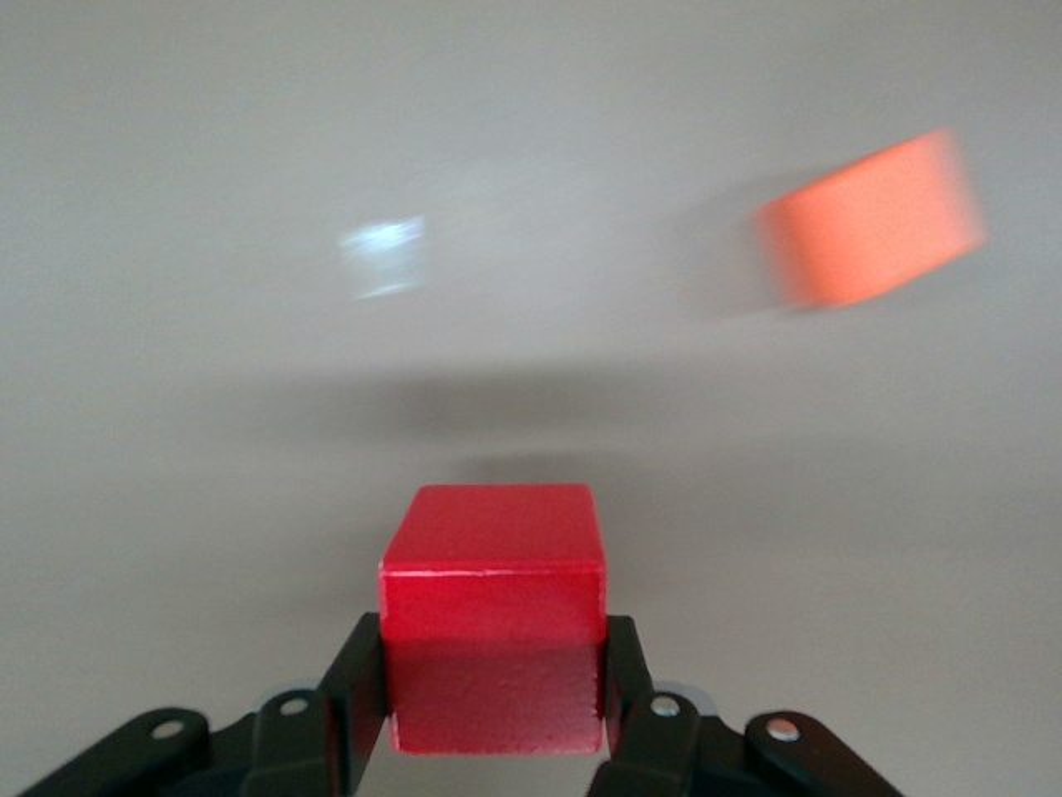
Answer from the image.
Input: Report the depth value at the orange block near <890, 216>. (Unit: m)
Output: 0.251
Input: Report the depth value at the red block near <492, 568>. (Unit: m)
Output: 0.143
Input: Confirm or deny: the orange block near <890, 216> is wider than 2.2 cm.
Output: yes
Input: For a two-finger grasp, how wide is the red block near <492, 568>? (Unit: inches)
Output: 2.0
